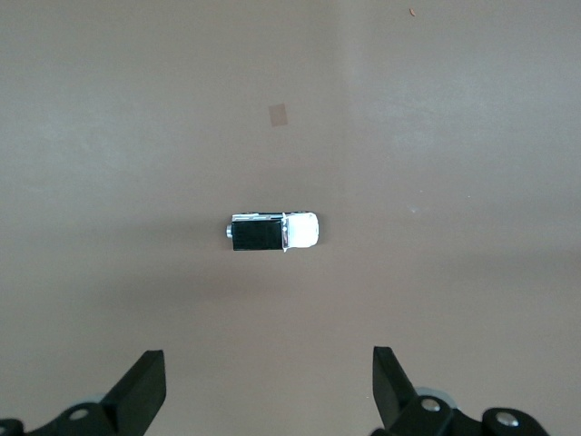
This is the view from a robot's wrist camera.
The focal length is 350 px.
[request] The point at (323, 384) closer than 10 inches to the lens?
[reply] No.
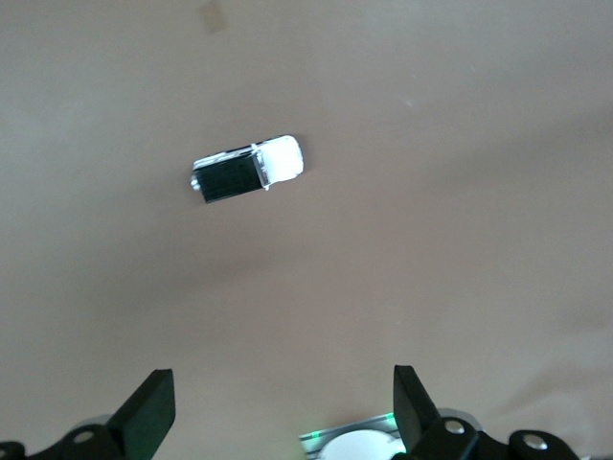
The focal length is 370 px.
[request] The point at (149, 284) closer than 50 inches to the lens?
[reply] Yes.
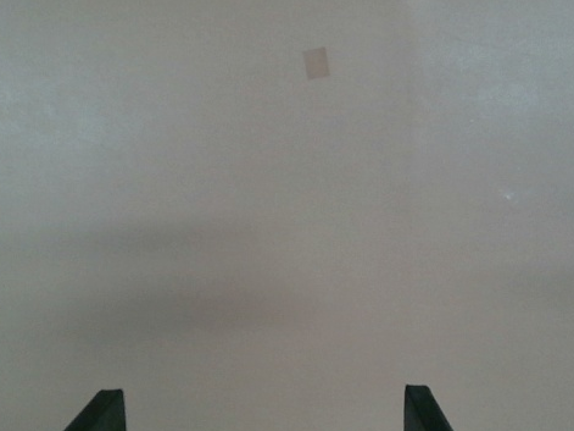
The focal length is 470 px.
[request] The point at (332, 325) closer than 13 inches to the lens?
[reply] No.
